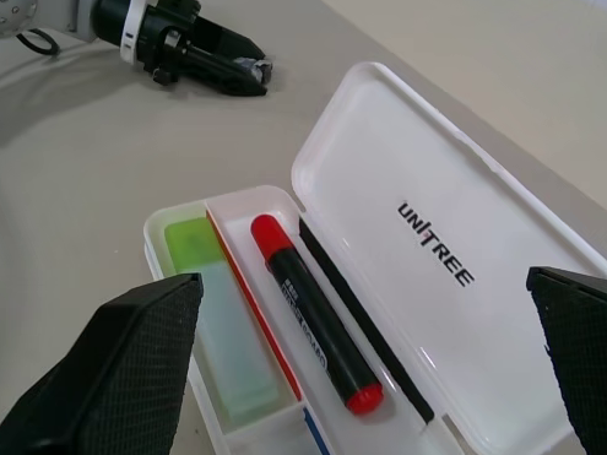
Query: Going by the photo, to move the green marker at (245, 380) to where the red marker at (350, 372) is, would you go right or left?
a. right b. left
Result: a.
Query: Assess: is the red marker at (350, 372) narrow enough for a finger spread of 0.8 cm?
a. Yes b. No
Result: b.
